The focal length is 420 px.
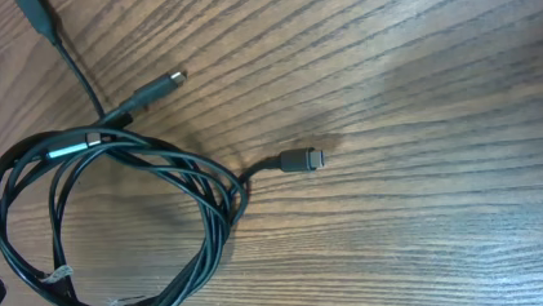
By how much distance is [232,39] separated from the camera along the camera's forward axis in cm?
22.4

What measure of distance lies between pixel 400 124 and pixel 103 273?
1.020 feet

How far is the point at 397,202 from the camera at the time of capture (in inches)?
8.25

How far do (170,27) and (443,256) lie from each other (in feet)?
0.632

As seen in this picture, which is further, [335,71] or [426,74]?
[335,71]

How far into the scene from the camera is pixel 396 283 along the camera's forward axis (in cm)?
22.8

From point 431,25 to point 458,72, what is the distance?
0.023m

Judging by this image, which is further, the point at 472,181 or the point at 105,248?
the point at 105,248

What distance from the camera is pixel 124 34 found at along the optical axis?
26.2cm

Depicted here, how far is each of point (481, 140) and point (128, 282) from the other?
12.33 inches

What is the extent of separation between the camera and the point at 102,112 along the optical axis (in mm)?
296

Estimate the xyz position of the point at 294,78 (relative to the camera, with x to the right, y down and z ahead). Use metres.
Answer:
(0.012, -0.038, 0.214)

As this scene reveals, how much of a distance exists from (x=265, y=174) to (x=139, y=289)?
0.194m

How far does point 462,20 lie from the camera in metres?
0.166

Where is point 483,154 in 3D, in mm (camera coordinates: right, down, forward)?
(94, 1, 180)

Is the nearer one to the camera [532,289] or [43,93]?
[532,289]

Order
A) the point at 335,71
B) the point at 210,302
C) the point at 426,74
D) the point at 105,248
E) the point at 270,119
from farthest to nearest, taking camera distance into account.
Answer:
the point at 105,248, the point at 210,302, the point at 270,119, the point at 335,71, the point at 426,74

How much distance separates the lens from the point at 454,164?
188 millimetres

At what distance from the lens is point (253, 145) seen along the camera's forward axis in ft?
0.797

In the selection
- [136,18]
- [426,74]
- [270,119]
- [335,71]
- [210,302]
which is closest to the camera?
[426,74]

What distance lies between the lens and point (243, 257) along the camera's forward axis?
28.3 cm

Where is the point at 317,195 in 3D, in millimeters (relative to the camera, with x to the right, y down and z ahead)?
(26, 24, 233)

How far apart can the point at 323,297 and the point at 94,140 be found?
0.543 feet
